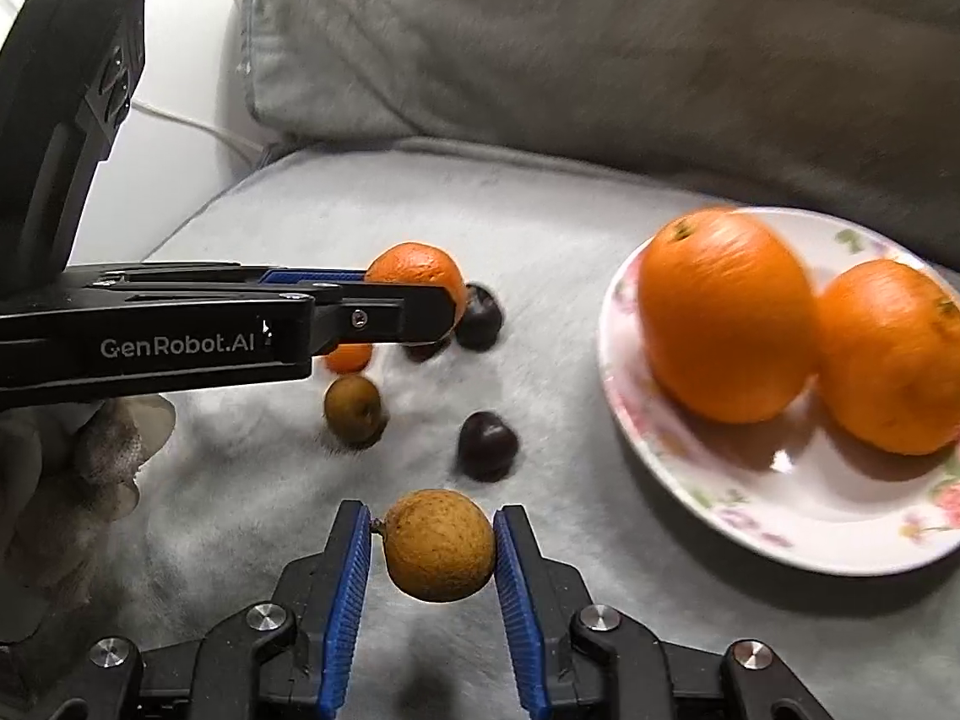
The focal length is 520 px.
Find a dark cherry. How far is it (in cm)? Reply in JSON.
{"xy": [490, 446], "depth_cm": 18.2}
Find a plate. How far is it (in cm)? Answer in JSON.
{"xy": [800, 492], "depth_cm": 14.2}
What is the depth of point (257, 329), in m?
0.103
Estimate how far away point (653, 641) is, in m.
0.070
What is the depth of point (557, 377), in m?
0.213
